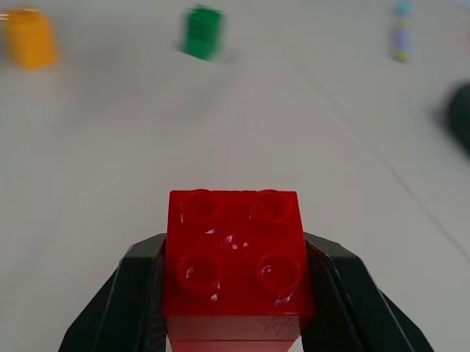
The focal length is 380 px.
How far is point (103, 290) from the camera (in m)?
0.070
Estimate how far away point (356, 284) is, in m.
0.068
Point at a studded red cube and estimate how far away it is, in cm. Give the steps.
Position in the image: (237, 271)
Opposite edges: (165, 272), (310, 274)
Size in the image = √((310 - 165)² + (274 - 272)²) = 145 px
Actual size ≈ 3.1 cm
Distance = focal length × actual size / size in the image = 380 × 3.1 / 145 = 8.1 cm
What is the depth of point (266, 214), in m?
0.087
